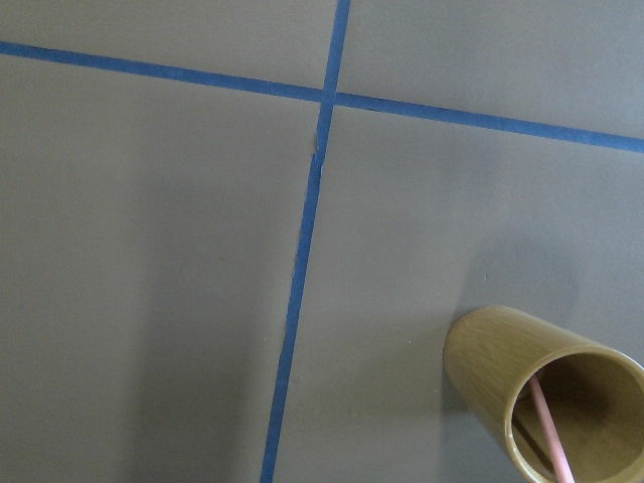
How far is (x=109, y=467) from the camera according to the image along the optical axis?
374 mm

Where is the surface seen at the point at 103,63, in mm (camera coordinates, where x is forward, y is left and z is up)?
(364, 172, 138)

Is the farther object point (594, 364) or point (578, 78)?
point (578, 78)

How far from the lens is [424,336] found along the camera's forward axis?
1.205 feet

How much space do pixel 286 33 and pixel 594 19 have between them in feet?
0.782

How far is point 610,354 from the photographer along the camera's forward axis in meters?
0.243

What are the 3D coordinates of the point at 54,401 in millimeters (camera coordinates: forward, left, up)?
(373, 216, -130)

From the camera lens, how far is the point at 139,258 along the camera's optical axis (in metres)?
0.368

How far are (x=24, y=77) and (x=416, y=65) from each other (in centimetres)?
30.7

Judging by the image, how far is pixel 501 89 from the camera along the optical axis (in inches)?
14.20

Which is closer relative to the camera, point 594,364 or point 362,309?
point 594,364

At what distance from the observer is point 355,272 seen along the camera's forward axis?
367 mm

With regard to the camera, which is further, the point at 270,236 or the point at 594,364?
the point at 270,236

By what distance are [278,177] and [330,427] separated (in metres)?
0.202

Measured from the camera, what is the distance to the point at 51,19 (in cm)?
36.4

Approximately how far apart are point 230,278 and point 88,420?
0.535 feet

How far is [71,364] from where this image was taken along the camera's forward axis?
1.220ft
